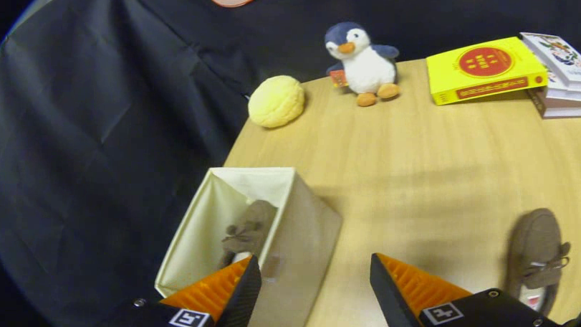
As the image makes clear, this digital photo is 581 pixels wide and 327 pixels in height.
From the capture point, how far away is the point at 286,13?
62.4cm

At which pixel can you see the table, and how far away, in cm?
(418, 155), 37.8 cm

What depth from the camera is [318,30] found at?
647 millimetres

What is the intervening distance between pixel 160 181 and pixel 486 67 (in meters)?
1.088

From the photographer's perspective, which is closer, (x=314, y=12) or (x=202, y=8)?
(x=314, y=12)

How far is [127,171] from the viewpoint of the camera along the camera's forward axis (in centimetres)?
72.4

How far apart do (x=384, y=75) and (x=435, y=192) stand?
314mm

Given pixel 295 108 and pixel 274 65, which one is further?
pixel 274 65

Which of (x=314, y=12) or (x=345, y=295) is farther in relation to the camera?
(x=314, y=12)

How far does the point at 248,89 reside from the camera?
40.90 inches

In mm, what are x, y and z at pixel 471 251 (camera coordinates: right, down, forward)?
(252, 144, 236)

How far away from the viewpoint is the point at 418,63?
51.7 centimetres

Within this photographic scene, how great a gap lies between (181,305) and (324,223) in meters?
0.265

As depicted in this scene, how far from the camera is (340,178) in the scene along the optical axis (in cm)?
44.5

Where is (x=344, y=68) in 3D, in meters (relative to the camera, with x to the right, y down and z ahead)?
(0.124, -0.261, 0.509)

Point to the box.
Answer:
(303, 241)

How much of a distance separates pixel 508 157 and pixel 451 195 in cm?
13.5

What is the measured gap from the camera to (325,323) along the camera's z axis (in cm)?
28.3

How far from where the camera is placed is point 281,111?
1.942ft
